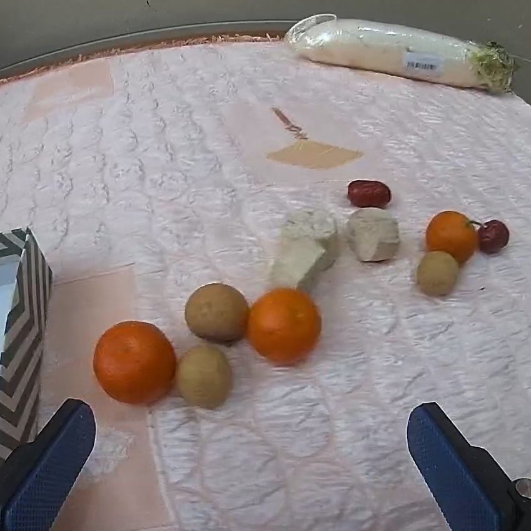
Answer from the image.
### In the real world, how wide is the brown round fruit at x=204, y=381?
2.2 centimeters

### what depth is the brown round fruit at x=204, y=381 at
14.6 centimeters

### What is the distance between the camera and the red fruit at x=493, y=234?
21.3 centimeters

